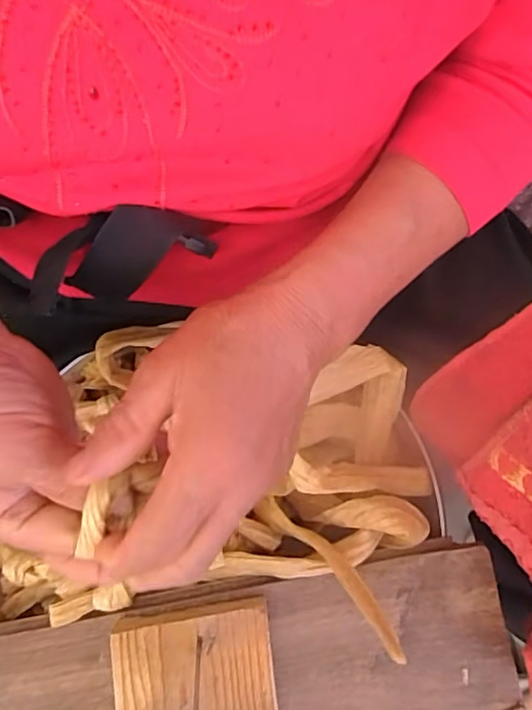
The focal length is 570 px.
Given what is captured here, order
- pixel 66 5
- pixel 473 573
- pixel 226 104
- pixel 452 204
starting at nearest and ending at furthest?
pixel 66 5, pixel 226 104, pixel 452 204, pixel 473 573

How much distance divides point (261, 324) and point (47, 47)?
12.9 cm

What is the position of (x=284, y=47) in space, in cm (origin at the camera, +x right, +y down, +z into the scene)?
(0.8, -11.4, 20.4)

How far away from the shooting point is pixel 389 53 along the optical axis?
0.696 ft

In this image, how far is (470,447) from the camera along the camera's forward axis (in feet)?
1.05

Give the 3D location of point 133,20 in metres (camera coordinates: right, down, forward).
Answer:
(-0.045, -0.117, 0.195)

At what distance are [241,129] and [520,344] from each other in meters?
0.19

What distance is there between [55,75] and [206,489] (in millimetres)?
166

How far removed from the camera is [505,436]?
30.0 centimetres

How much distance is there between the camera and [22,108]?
0.731ft

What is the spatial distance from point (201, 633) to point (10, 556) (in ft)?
0.45

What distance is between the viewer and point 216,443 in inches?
8.89

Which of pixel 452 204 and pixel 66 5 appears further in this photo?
pixel 452 204

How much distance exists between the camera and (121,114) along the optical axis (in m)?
0.23

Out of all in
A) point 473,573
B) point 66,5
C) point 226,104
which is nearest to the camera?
point 66,5

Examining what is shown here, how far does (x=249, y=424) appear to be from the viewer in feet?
0.76

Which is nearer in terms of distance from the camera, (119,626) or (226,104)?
(226,104)

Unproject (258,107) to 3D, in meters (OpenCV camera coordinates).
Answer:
(-0.002, -0.101, 0.226)

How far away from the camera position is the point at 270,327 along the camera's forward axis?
239 mm

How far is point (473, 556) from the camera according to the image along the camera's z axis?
0.35m

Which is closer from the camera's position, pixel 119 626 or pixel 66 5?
pixel 66 5

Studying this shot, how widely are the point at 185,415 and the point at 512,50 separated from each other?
0.698ft

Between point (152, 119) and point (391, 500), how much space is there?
0.25 meters
